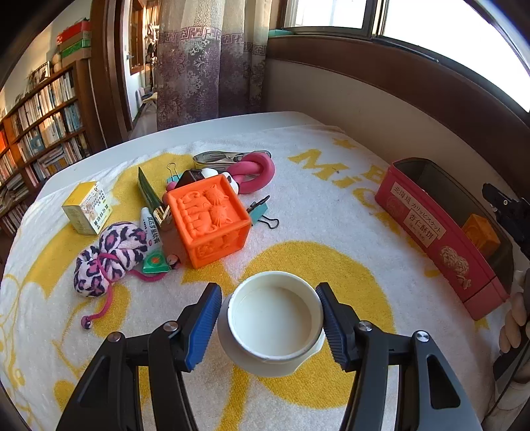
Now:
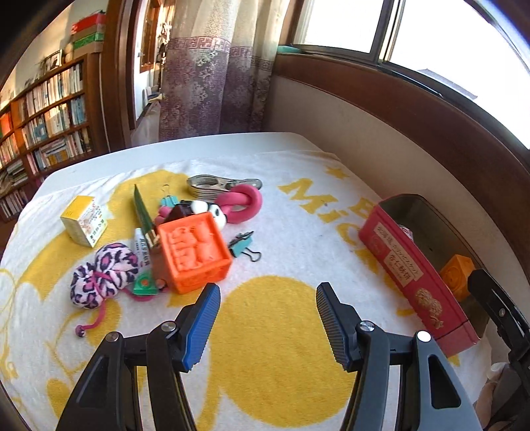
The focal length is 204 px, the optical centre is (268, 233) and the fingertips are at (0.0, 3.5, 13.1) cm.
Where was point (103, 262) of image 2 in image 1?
[108, 241]
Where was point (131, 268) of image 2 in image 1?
[139, 245]
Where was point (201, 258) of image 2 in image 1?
[217, 220]
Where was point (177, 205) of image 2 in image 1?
[186, 172]
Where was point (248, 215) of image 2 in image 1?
[262, 183]
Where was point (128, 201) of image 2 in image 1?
[132, 186]
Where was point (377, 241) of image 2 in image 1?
[395, 202]
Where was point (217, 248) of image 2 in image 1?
[234, 210]
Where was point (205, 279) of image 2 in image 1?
[221, 250]
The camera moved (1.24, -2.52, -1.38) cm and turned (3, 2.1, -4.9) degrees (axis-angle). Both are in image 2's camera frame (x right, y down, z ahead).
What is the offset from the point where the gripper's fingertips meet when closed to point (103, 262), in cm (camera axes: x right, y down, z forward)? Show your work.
Same point in image 1: (108, 241)
Lens distortion: too large to triangulate
Depth by eye ≈ 14.4 cm
Right of the camera ≈ -15.4 cm
Down from the camera ≈ 2.7 cm
Offset = (right, down, depth) - fingertips = (-15.4, 2.7, 14.4) - (0.0, 3.5, 13.1) = (-15.4, -0.8, 1.3) cm
Between the fingers? no
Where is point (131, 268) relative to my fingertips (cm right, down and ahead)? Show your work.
Same point in image 1: (139, 245)
Lens distortion: too large to triangulate
Depth by eye ≈ 16.4 cm
Right of the camera ≈ -13.2 cm
Down from the camera ≈ 3.4 cm
Offset = (right, down, depth) - fingertips = (-13.2, 3.4, 16.4) - (0.0, 3.5, 13.1) = (-13.2, -0.1, 3.3) cm
Between the fingers? no
